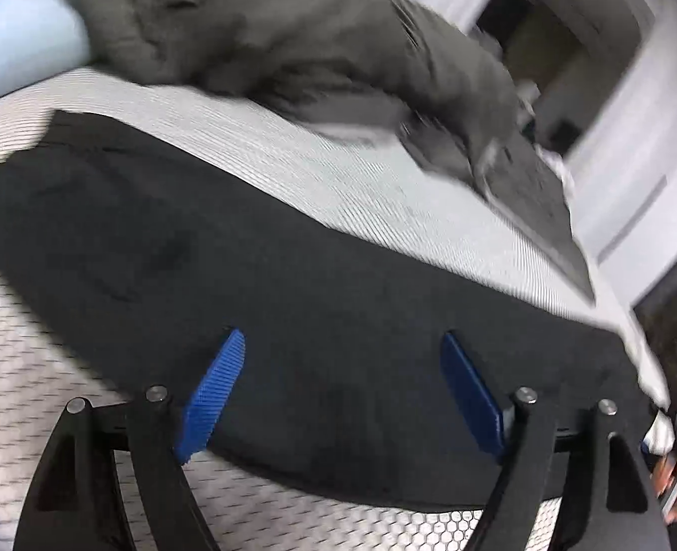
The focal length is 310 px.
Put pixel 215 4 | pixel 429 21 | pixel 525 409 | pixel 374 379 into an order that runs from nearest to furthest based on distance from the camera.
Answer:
1. pixel 525 409
2. pixel 374 379
3. pixel 215 4
4. pixel 429 21

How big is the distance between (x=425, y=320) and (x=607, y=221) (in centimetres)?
223.5

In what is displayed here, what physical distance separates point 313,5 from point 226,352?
46.0cm

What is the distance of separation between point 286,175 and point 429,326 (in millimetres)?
223

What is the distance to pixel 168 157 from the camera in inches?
8.96

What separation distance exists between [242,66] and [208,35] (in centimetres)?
7.4

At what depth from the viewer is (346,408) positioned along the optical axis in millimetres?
171

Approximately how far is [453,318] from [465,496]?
15.4 centimetres

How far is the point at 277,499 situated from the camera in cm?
12.9

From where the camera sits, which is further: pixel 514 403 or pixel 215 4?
pixel 215 4

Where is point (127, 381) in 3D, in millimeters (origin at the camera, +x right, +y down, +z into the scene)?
(-106, 55, 122)

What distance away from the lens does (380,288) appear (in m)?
0.248

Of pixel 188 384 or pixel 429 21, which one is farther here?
pixel 429 21

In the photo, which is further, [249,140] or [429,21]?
[429,21]

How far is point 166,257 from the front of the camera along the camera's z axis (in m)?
0.176

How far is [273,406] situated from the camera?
6.12 inches

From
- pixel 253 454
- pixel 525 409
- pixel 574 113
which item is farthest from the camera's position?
pixel 574 113

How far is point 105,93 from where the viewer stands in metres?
0.268

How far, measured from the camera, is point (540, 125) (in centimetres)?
334.0

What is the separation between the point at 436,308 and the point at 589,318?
48.6 cm

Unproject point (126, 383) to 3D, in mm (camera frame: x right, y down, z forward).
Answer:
(-106, 56, 121)

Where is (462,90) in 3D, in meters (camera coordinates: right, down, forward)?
(0.273, -0.402, 0.552)

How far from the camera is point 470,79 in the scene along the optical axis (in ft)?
1.771
